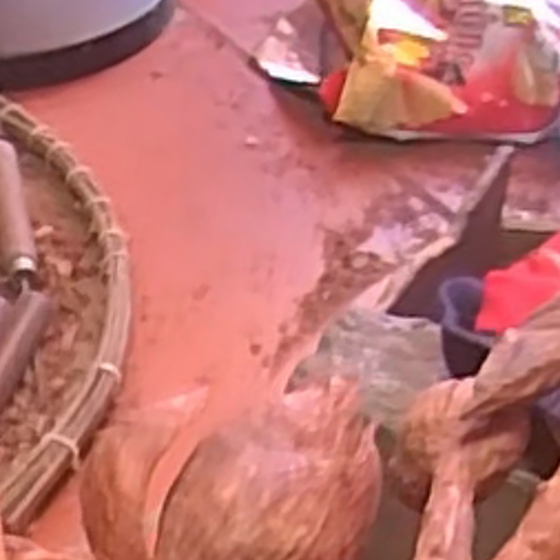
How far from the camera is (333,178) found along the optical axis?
0.78m

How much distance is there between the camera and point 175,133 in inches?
32.72

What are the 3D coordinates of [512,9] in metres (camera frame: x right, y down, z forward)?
(0.143, -0.166, 0.804)

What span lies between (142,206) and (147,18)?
17.9 cm

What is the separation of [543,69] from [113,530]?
617mm

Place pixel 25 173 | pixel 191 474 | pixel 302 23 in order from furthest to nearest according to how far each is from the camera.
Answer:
pixel 302 23
pixel 25 173
pixel 191 474

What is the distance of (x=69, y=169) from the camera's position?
752 millimetres

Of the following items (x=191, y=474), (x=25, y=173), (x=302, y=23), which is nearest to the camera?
(x=191, y=474)

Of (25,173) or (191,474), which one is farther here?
(25,173)

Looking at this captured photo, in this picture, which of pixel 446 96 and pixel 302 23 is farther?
pixel 302 23

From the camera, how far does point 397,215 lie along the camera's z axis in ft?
2.47

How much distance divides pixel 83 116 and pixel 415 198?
238 millimetres

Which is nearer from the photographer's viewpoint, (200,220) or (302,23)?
(200,220)

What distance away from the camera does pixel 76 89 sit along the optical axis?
0.86 metres

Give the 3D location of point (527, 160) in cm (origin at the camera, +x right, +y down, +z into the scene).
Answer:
(15.3, -7.3, 79.8)

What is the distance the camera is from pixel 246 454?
247 millimetres

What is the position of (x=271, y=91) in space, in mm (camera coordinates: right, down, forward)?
(-7, -126, 861)

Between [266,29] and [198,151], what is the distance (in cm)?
16.4

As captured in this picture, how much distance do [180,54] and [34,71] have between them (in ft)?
0.35

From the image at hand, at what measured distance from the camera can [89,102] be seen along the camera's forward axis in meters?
0.86

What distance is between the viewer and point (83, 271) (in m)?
0.69

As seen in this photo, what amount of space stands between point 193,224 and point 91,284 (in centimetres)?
10.7

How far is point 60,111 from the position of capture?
33.19 inches
